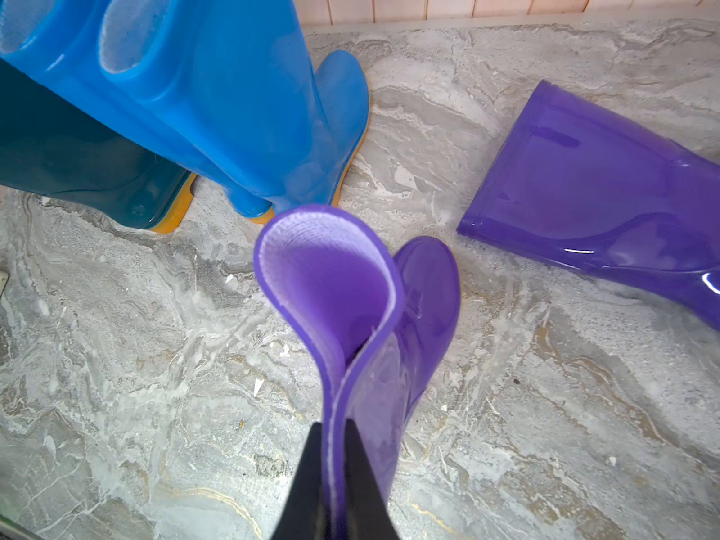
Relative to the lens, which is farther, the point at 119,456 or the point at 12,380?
the point at 12,380

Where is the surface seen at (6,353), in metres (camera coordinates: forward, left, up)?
(0.396, 0.516, -0.113)

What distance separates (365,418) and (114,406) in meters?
0.402

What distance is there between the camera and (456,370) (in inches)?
12.68

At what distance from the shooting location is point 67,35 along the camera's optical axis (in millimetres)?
139

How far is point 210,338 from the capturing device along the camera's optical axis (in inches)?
14.28

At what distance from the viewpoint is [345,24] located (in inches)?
17.87

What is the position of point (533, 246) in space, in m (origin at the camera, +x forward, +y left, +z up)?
(0.313, -0.169, 0.022)

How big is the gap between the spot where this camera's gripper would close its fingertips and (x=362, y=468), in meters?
0.025

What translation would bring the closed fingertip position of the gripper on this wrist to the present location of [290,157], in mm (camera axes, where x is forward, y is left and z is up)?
(152, 51, 137)

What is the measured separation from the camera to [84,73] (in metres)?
0.155

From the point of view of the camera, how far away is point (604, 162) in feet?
0.985

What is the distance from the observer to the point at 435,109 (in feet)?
1.287

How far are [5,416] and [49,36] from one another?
19.90 inches

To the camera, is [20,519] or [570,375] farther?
[20,519]

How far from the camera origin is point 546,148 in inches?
12.51

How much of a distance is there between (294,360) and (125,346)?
236 millimetres

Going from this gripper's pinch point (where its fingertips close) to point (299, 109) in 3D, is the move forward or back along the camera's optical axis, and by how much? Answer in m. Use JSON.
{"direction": "forward", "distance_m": 0.148}

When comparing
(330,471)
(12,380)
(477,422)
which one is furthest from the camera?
(12,380)

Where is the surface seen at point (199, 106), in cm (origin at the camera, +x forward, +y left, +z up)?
(14.1, 7.9, 7.5)

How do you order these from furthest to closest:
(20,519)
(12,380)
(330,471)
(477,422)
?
(12,380), (20,519), (477,422), (330,471)

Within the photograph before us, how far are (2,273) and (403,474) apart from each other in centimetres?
63.6

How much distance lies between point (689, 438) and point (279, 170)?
40.9 centimetres

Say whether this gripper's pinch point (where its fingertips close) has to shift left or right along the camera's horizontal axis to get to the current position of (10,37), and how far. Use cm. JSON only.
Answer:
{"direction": "left", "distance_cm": 16.5}

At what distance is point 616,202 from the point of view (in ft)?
0.963

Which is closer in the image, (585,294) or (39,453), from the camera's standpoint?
(585,294)

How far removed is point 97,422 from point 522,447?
488 millimetres
